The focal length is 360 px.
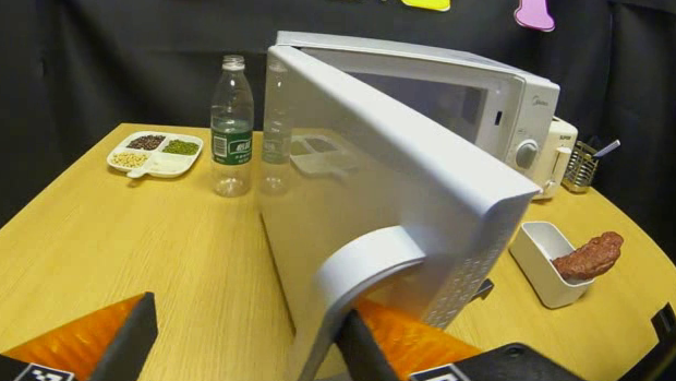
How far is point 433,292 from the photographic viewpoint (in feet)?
0.398

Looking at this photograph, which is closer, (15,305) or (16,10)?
(15,305)

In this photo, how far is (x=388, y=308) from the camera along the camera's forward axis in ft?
0.449

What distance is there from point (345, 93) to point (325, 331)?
0.138 meters

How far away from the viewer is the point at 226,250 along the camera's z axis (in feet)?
1.218

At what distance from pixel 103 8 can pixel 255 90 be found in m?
0.418

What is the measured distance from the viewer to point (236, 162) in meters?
0.454

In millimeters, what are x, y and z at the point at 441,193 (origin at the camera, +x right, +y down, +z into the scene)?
(36, 2, 117)

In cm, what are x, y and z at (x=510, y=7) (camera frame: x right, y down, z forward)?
(52.8, -53.9, 76.8)

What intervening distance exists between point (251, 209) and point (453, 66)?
33.3 cm

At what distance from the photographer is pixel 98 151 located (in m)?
0.505

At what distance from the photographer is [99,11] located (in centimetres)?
52.7

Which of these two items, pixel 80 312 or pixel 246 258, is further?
pixel 246 258

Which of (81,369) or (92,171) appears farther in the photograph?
(92,171)

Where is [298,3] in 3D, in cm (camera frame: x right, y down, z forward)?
(-6.7, -46.5, 66.8)

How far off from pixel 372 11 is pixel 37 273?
2.785ft

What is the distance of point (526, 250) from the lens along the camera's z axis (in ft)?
1.323

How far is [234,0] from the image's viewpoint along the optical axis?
62.3cm

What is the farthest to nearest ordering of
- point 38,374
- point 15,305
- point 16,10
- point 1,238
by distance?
point 16,10
point 1,238
point 15,305
point 38,374

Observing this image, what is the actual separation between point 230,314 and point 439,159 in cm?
25.7

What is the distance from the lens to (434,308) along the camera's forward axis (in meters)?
0.126

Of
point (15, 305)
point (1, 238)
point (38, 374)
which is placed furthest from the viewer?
point (1, 238)

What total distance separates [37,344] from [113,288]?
0.239 meters
